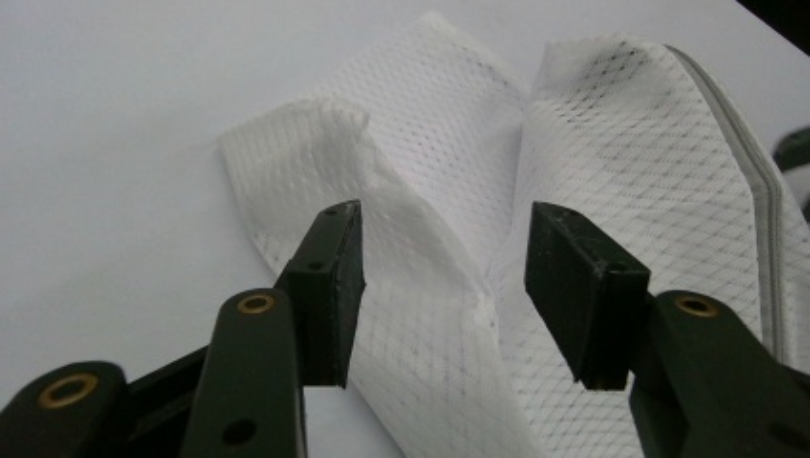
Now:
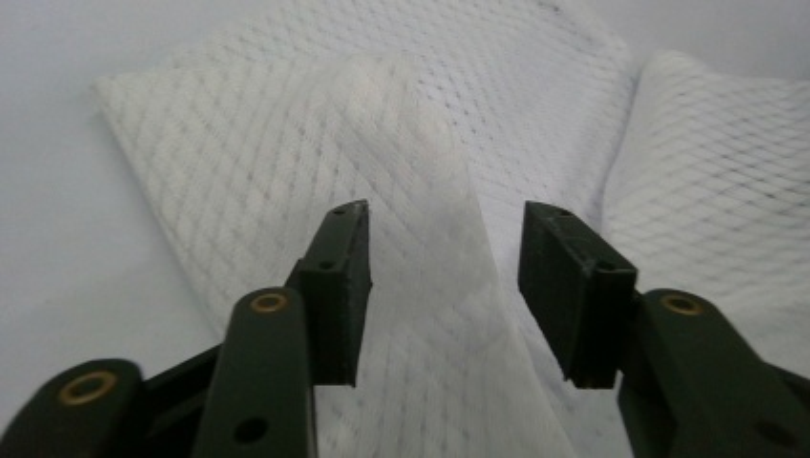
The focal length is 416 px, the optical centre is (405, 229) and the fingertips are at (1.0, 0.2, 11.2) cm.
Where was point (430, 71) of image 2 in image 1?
[419, 127]
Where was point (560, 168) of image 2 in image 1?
[496, 205]
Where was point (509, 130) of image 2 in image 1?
[467, 171]
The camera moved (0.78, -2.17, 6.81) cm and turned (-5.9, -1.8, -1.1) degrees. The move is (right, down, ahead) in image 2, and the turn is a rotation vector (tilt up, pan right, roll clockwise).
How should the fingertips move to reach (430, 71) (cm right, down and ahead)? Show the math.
Same point in image 1: (419, 127)
Lens distortion: small
Without the rotation = (419, 127) rotated by (5.9, 1.8, 1.1) degrees = (435, 80)
Shift in y = 80 - 71 = 9 px, too small to triangulate
Depth: about 16.2 cm
Right of the camera = (x - centre x) * depth / focal length = (430 - 405) * 16.2 / 416 = 1.0 cm
Down from the camera = (y - centre y) * depth / focal length = (71 - 229) * 16.2 / 416 = -6.2 cm
Offset = (right, down, depth) - fingertips = (1.0, -6.2, 16.2) - (1.0, 0.2, 11.2) = (0.0, -6.4, 5.0) cm
Between the fingers? no
